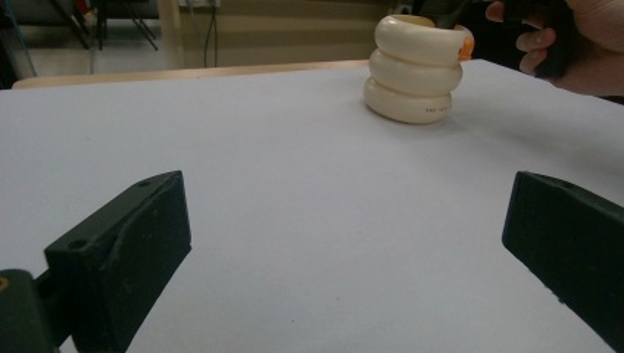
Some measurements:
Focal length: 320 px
What distance separates the cup from the camera?
Answer: 32.2 cm
Quick check: width of the cup?
Answer: 9.8 cm
